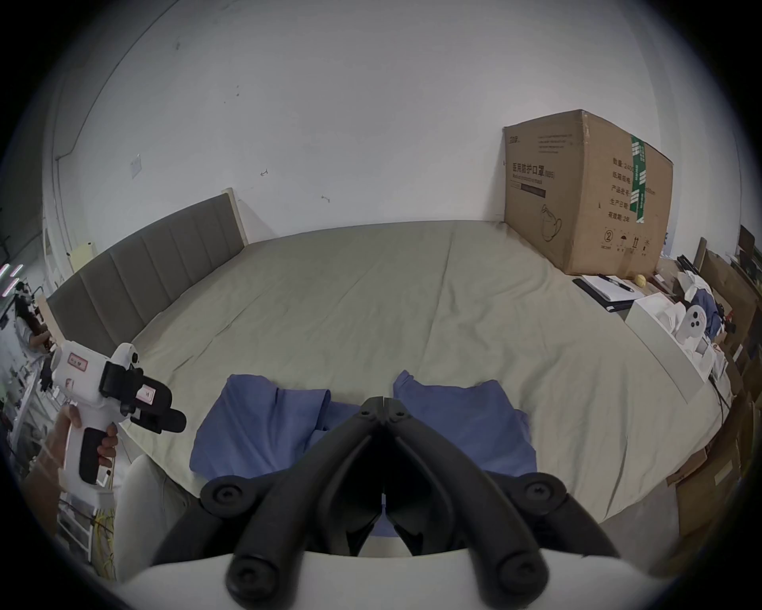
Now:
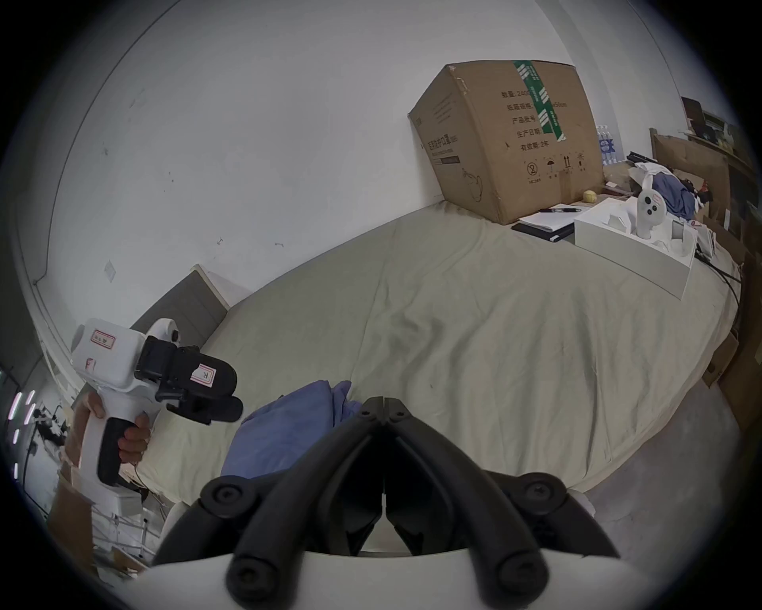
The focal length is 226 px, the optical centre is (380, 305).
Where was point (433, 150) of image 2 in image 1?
[517, 172]
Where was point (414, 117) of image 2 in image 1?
[510, 134]
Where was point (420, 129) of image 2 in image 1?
[511, 147]
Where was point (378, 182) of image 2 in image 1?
[449, 178]
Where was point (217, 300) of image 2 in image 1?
[237, 231]
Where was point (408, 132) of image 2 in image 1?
[496, 144]
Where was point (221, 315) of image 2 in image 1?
[237, 248]
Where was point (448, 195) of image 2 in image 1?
[511, 220]
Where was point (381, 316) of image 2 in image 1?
[448, 321]
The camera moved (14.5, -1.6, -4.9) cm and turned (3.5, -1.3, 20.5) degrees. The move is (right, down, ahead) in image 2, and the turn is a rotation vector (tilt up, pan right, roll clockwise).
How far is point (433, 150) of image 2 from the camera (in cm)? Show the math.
Same point in image 1: (517, 172)
Lens distortion: too large to triangulate
Depth by eye ≈ 85.2 cm
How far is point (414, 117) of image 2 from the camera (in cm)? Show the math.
Same point in image 1: (510, 134)
Lens distortion: too large to triangulate
Depth by eye ≈ 81.0 cm
